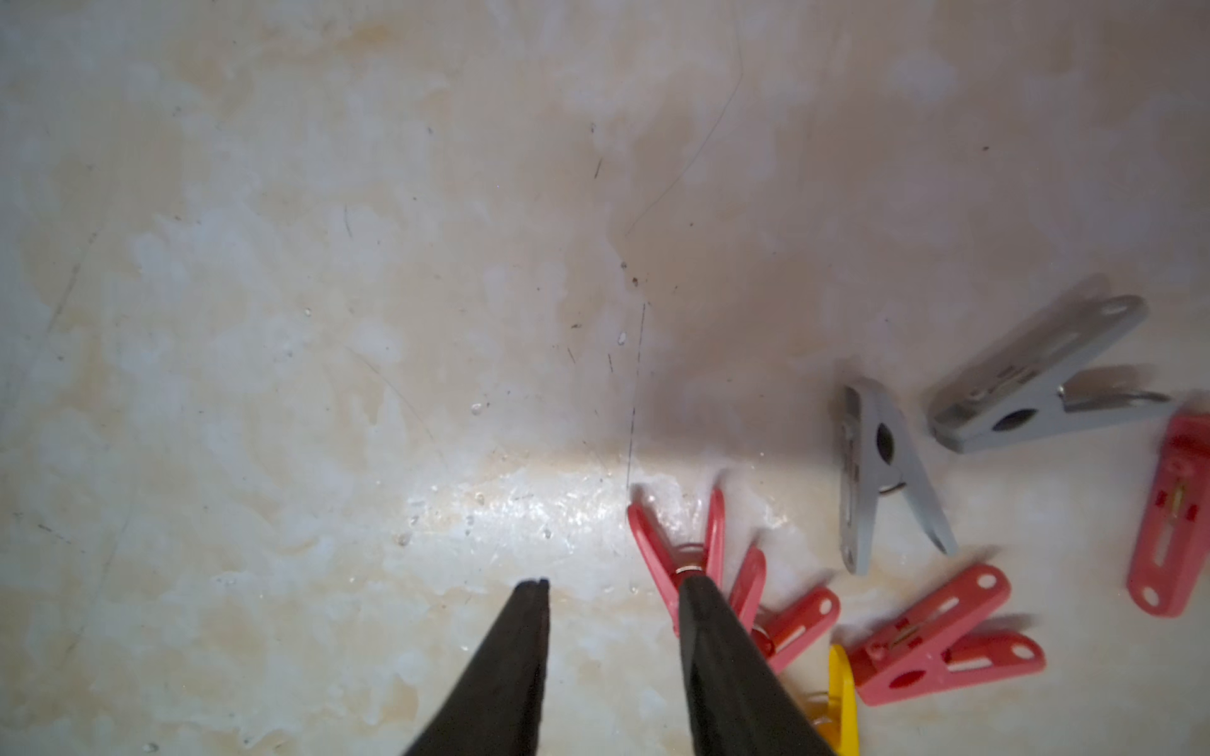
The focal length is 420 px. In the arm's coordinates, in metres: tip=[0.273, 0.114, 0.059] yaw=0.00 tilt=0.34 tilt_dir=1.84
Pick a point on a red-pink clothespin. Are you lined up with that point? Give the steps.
Red-pink clothespin: at (715, 540)
Where the gripper would land: (636, 516)
Gap right in the image ~ 0.025 m
Gap up in the image ~ -0.006 m
Image right, in the arm's axes = (cos(yaw), sin(yaw)) = (cos(0.00), sin(0.00)) = (1.000, 0.000)
Image up, in the arm's axes = (-sin(yaw), cos(yaw)) = (0.000, 1.000)
Move = gap right * image right + gap up * image up = 0.025 * (1.000, 0.000) + (-0.006) * (0.000, 1.000) = (0.025, -0.006) m
Target = tip + move = (0.273, 0.114) + (0.025, -0.006) = (0.298, 0.108) m
Length of the move = sqrt(0.025**2 + (-0.006)**2) = 0.026 m
Lined up (within 0.02 m)? 0.026 >= 0.02, so no
